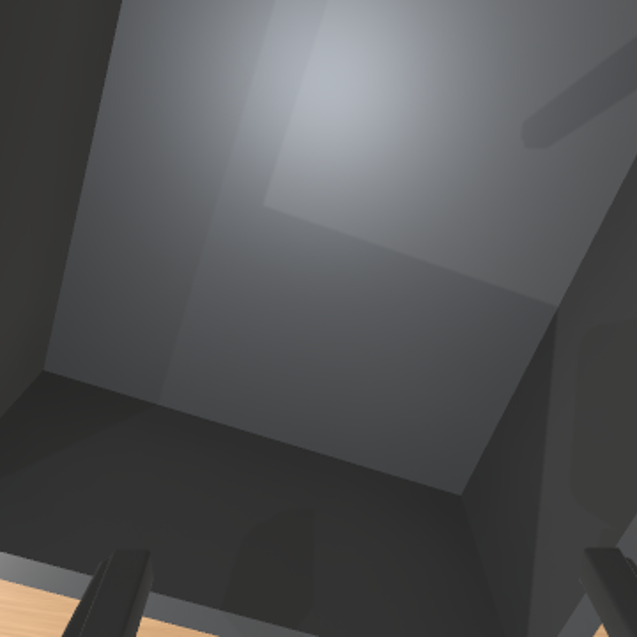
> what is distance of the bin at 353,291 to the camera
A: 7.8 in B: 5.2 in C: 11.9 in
A
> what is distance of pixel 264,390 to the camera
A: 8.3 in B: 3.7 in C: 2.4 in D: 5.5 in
A
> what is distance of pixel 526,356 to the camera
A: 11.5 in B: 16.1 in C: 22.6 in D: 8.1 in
D
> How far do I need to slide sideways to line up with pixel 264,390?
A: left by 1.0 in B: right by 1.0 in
A
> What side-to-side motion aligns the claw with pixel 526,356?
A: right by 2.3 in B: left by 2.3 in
A
